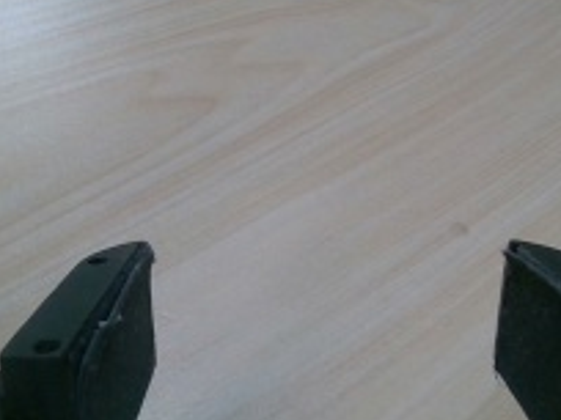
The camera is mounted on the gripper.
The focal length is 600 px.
Q1. As seen in the photo, which lies farther from the camera: the point at (207,231) or the point at (53,347)?
A1. the point at (207,231)

Q2. distance from camera to the point at (559,80)? Measure in cm.
A2. 26.9 centimetres

Q3. What's the camera depth reading for the point at (479,94)? Measure in cm.
A3. 25.1 centimetres

